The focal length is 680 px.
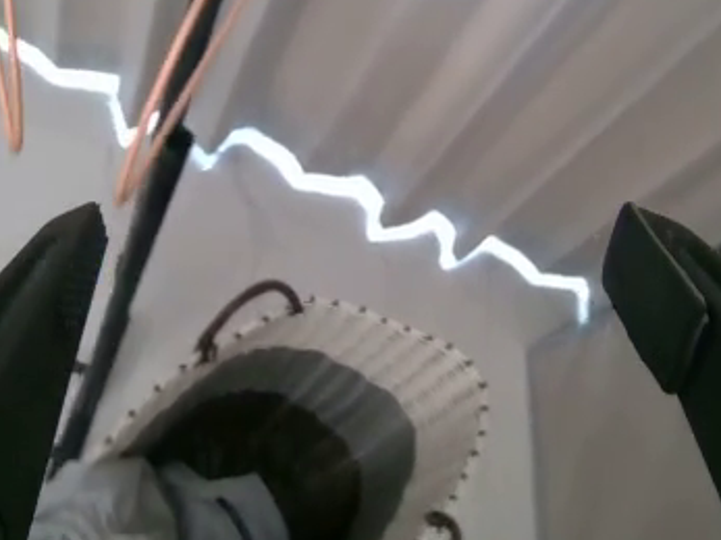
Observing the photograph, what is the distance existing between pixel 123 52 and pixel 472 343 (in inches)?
37.21

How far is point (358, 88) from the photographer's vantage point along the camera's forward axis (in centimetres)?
127.8

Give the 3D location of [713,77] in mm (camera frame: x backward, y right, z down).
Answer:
(-1156, 587, -321)

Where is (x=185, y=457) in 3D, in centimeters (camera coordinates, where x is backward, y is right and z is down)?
(-107.6, -28.0, 30.1)

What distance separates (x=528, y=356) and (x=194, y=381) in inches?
36.30

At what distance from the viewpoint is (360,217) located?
1.521m

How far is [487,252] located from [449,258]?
10.0 cm

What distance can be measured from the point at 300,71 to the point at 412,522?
0.839 metres

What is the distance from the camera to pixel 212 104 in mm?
1325

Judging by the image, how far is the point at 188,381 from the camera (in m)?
0.793

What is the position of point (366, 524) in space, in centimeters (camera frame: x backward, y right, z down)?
(-95.8, 0.7, 35.4)

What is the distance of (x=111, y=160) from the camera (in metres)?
1.317

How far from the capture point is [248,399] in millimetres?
1057

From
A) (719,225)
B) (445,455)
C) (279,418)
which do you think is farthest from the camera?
(719,225)

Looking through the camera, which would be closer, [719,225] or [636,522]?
[636,522]

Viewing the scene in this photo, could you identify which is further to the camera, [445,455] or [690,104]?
[690,104]

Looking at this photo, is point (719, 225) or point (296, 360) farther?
point (719, 225)

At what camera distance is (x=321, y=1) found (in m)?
1.132

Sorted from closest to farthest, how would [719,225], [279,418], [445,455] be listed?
[445,455] → [279,418] → [719,225]

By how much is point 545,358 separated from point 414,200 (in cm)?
44.9

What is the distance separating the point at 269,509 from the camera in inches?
42.93

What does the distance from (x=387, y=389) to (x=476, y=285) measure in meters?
0.654

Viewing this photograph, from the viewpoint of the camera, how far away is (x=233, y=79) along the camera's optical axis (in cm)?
125.1
